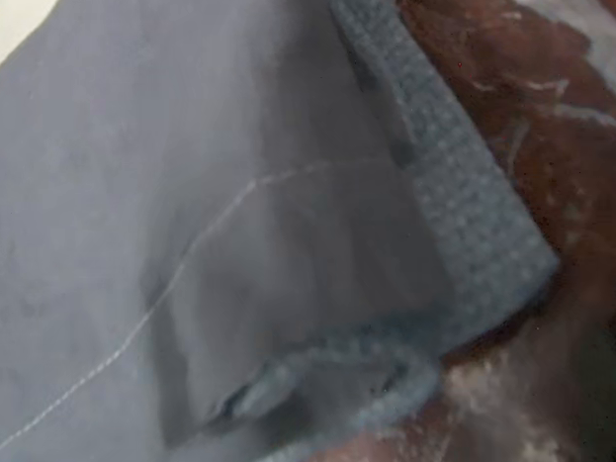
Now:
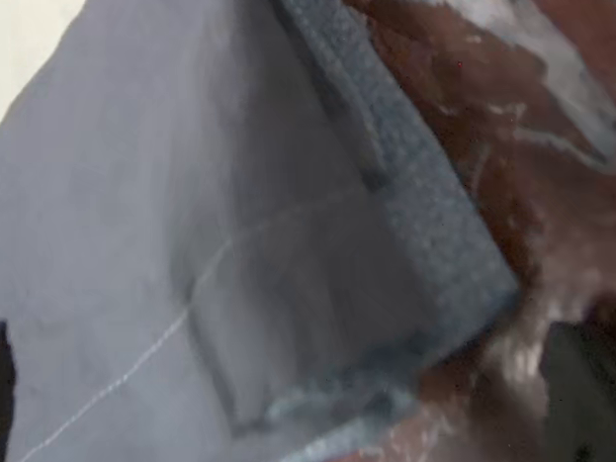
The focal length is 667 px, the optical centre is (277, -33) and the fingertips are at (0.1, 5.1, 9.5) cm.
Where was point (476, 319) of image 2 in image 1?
[514, 297]
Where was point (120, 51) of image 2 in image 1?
[129, 16]
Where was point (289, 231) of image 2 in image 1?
[316, 183]
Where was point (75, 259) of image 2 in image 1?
[67, 238]
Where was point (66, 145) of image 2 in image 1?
[59, 119]
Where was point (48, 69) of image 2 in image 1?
[40, 36]
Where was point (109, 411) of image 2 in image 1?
[98, 390]
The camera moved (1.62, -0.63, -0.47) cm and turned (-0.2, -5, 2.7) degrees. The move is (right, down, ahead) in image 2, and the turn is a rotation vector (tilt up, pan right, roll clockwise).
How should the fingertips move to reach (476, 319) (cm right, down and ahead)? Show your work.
Same point in image 1: (514, 297)
Lens distortion: small
Corrected for the turn = (514, 297) rotated by (0.2, 5, -2.7) degrees = (597, 293)
Parallax in x = 597 − 476 = 121 px
Pixels from centre = 597 − 277 = 320 px
Depth = (focal length × move right − pixels from centre × move ahead) / parallax = (667 × 1.62 − 320 × (-0.47)) / 121 = (1080.54 − (-150.4)) / 121 = 1230.94 / 121 = 10.2 cm
Right of the camera ≈ 3.0 cm
Down from the camera ≈ 5.0 cm
Offset = (right, down, depth) − fingertips = (3.0, 5.0, 10.2) − (0.1, 5.1, 9.5) = (2.9, -0.1, 0.7) cm
Between the fingers? maybe
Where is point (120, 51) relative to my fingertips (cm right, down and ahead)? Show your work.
Same point in image 1: (129, 16)
Lens distortion: small
Corrected for the turn = (129, 16) rotated by (0.2, 5, -2.7) degrees = (191, 18)
Parallax in x = 191 − 120 = 71 px
Pixels from centre = 191 − 277 = -86 px
Depth = (focal length × move right − pixels from centre × move ahead) / parallax = (667 × 1.62 − (-86) × (-0.47)) / 71 = (1080.54 − 40.42) / 71 = 1040.12 / 71 = 14.6 cm
Right of the camera = (x − centre x) × depth / focal length = (120 − 277) × 14.6 / 667 = -3.4 cm
Down from the camera = (y − centre y) × depth / focal length = (51 − (-33)) × 14.6 / 667 = 1.8 cm
Offset = (right, down, depth) − fingertips = (-3.4, 1.8, 14.6) − (0.1, 5.1, 9.5) = (-3.5, -3.3, 5.1) cm
Between the fingers? no
